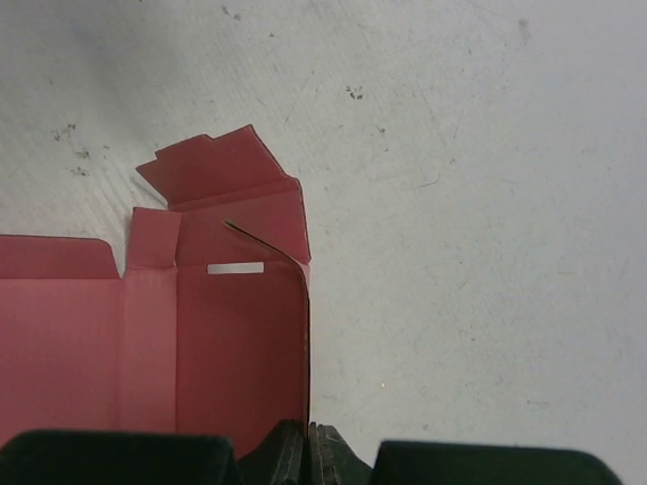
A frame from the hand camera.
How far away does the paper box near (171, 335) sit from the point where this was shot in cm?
approx. 18.9cm

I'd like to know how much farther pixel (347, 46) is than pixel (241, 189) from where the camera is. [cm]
approx. 6.4cm

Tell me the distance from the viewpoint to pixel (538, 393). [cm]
approx. 32.5cm

